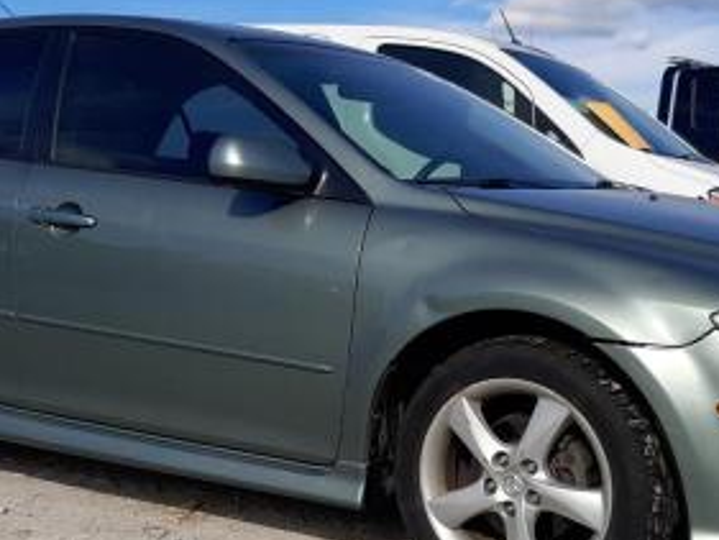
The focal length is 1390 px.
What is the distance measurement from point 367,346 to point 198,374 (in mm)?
546

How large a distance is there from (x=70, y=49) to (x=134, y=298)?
0.97m

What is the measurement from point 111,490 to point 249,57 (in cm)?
147

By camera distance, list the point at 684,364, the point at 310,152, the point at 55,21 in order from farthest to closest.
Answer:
the point at 55,21 → the point at 310,152 → the point at 684,364

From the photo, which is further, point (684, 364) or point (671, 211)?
point (671, 211)

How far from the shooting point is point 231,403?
150 inches

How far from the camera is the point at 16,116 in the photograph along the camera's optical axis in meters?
4.50

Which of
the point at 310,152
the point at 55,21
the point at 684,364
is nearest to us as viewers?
the point at 684,364

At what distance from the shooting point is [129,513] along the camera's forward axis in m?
4.25

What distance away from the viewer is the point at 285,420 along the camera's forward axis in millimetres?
3739

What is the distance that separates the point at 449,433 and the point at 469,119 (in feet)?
4.67

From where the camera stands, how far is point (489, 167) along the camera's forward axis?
14.0 feet

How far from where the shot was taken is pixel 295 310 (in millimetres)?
3716

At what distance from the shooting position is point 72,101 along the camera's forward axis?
440 centimetres

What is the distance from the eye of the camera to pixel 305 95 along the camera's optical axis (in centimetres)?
405

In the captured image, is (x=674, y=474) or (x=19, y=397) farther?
(x=19, y=397)

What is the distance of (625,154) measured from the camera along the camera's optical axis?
7108 mm

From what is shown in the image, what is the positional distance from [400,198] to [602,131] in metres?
3.78

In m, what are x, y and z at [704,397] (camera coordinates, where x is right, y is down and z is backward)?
(0.78, 0.29, -3.15)

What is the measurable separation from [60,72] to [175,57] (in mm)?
444

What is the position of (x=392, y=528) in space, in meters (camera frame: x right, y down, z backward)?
(0.10, 0.78, -4.19)

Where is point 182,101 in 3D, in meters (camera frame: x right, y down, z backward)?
(-0.53, -0.50, -4.20)
